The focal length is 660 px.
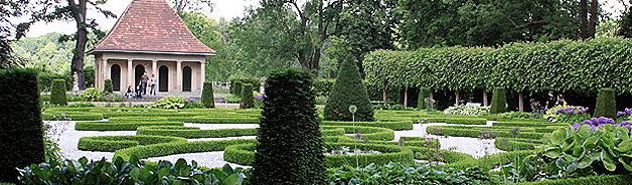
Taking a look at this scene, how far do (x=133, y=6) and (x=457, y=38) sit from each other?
63.1ft

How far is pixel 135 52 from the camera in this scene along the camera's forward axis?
3714 cm

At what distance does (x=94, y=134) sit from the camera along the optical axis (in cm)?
1455

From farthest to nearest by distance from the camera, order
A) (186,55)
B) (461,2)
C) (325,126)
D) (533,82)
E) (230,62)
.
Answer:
(230,62) > (186,55) > (461,2) > (533,82) > (325,126)

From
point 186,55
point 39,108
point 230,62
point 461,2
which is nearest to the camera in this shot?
point 39,108

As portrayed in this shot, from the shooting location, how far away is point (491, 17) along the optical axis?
98.5 feet

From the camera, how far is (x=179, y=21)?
40.2 metres

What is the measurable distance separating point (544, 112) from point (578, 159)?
1572 cm

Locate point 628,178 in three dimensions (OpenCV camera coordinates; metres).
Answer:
(3.85, 1.06, 8.06)

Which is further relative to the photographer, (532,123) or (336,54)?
(336,54)

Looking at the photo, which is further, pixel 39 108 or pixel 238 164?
pixel 238 164

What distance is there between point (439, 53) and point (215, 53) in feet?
49.7

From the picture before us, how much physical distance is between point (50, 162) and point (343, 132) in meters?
7.89

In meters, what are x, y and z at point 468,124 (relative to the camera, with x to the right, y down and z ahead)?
(4.32, 0.90, 18.63)

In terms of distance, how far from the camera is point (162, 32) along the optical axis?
38841mm

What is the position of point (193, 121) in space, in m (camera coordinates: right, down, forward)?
(-3.34, 0.78, 18.15)

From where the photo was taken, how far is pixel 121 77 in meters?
38.8

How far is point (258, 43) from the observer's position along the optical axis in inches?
1776

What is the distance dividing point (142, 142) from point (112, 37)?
26.7 m

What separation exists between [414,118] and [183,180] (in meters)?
14.1

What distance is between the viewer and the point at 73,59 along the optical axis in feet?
126

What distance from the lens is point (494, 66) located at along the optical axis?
81.2ft

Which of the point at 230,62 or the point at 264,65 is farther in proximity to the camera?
the point at 230,62
